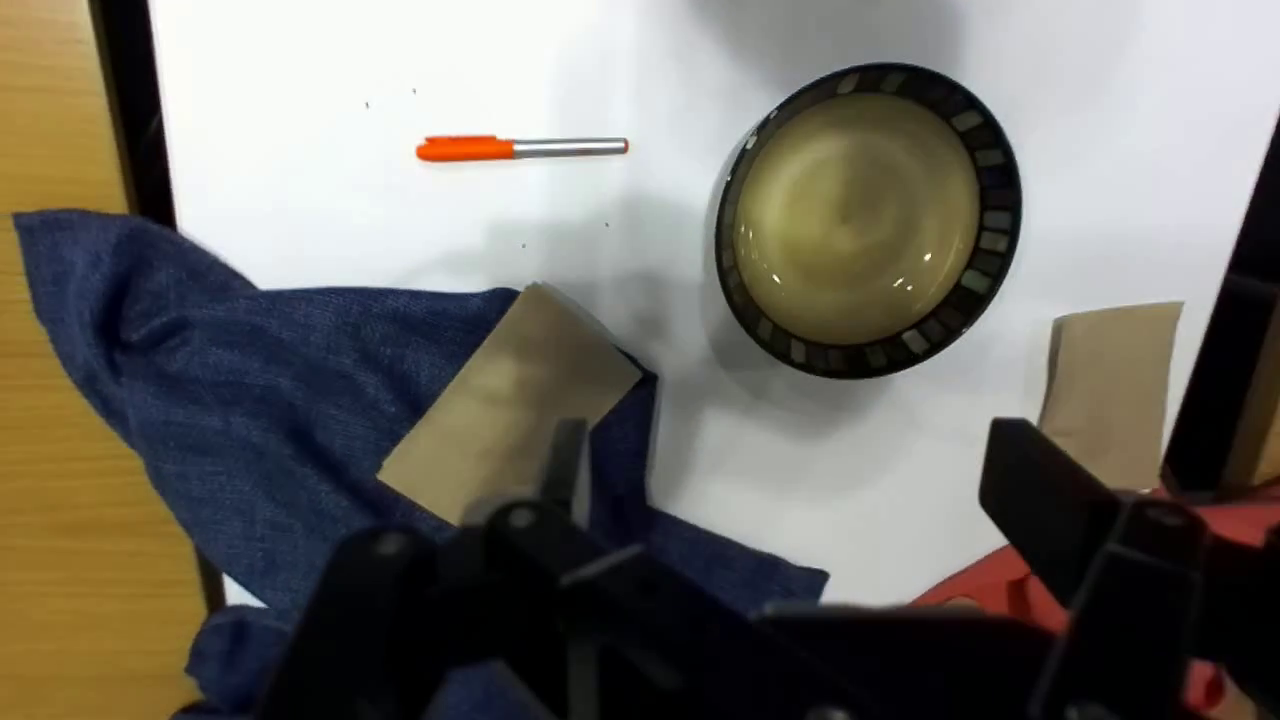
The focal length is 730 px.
- Which side of the frame, left or right, is free of the bowl at (868, 219)?
a: left
b: right
- a
- Suppose another picture is butted against this photo's right edge. Is the bowl at (868, 219) nearer that shared border than the opposite edge?
a: no
b: yes
- b
- If this photo were rotated 360 degrees, which side would the blue cloth at (280, 370) be on, left or right?
a: right
b: left
- b
- For a person standing where the camera is and facing the same way, which hand, left or right, is farther from the blue cloth at (280, 370)?
a: right
b: left
- a
